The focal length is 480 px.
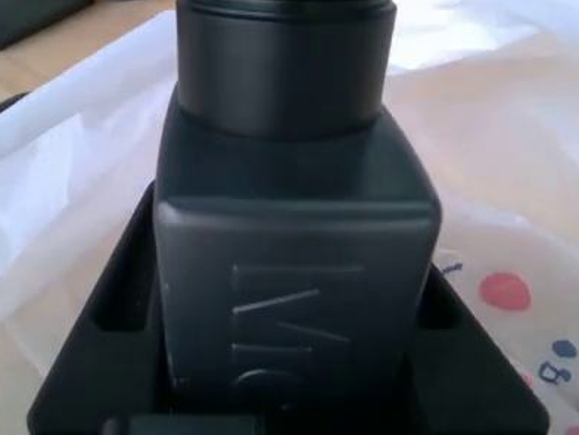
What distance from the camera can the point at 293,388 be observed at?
0.07 m

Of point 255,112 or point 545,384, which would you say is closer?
point 255,112

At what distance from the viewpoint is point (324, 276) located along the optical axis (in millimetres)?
63

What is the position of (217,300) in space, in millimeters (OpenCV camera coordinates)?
(-10, 11, 63)

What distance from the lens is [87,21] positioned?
0.42 metres

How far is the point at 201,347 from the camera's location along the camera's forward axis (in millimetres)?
68

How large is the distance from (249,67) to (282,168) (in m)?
0.01

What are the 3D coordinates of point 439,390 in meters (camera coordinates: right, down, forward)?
(0.021, 0.025, 0.074)

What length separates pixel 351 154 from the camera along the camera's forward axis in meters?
0.07

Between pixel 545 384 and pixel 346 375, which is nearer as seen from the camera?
pixel 346 375

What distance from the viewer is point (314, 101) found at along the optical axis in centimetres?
6.6

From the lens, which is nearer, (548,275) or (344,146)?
(344,146)

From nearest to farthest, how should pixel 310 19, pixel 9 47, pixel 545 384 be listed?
pixel 310 19 → pixel 545 384 → pixel 9 47

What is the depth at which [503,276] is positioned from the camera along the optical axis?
166 mm

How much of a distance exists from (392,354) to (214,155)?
38 mm

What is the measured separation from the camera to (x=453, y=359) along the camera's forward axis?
79 millimetres

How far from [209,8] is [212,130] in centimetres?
1.7

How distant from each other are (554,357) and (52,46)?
39.4 cm

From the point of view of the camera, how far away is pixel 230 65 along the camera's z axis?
0.06 m

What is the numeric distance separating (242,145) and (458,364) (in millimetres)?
47

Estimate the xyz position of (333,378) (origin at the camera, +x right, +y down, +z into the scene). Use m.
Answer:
(0.006, 0.024, 0.073)

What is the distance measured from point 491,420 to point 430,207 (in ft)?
0.10

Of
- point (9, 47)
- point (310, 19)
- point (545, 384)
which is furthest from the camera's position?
point (9, 47)
